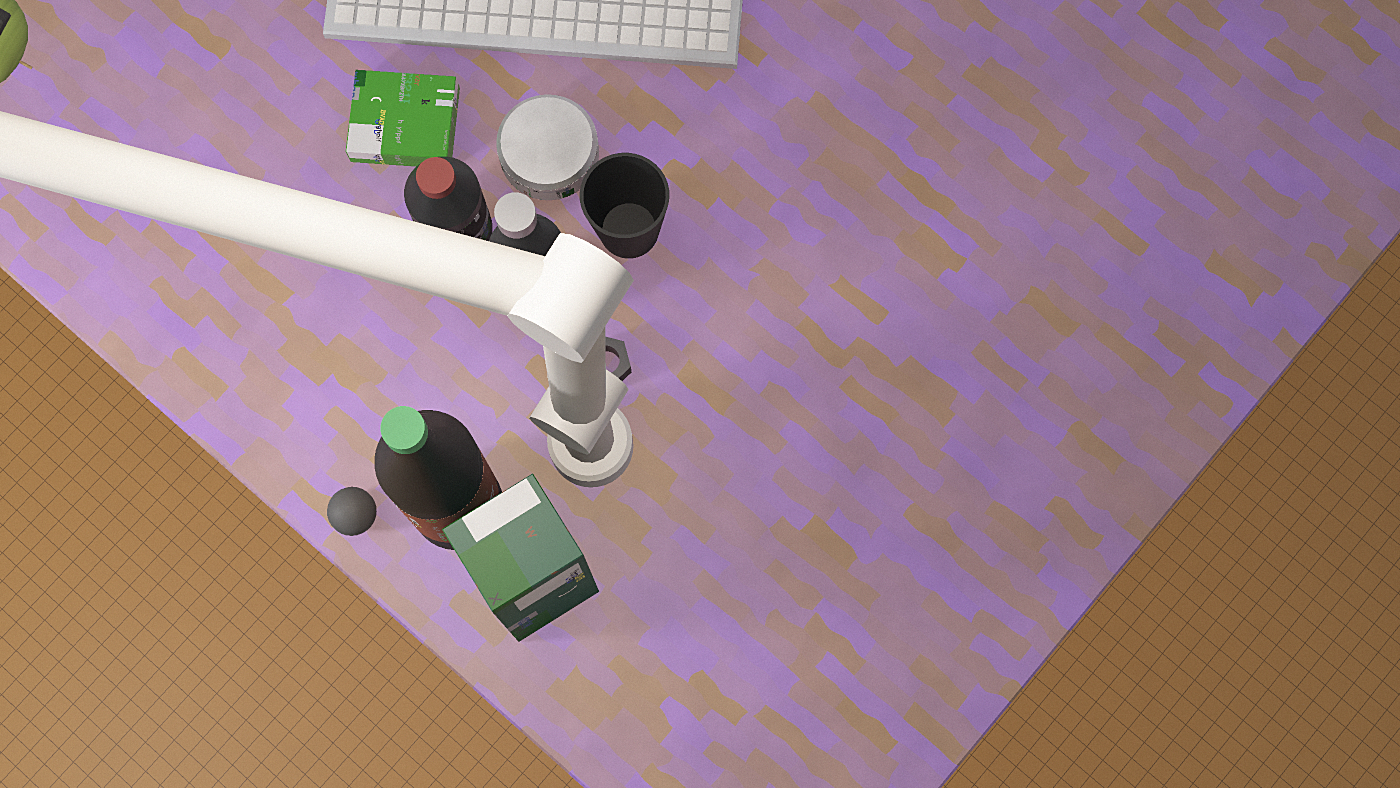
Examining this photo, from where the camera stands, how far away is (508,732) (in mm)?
2271

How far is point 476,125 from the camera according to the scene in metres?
1.746

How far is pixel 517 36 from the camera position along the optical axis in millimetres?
1748

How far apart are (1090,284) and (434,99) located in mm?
575

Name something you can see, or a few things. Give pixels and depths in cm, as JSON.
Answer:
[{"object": "box", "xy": [401, 117], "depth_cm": 171.8}, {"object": "bottle", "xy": [448, 197], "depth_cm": 160.6}]

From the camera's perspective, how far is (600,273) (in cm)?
118.2

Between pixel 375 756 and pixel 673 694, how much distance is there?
73.5cm

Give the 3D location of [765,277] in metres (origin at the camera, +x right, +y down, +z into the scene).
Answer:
(0.055, -0.098, 1.713)

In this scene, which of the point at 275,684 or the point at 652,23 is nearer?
the point at 652,23

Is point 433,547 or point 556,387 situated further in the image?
point 433,547

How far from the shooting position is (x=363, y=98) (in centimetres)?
172.2

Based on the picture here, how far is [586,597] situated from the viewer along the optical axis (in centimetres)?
164.1

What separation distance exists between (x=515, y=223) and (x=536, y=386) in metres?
0.241

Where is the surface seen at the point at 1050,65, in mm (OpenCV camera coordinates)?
(302, -283, 1754)

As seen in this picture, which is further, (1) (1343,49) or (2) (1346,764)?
(2) (1346,764)

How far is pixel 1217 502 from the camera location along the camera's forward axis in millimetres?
2323

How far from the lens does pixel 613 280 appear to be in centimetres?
118.8

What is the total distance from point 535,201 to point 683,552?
12.85 inches
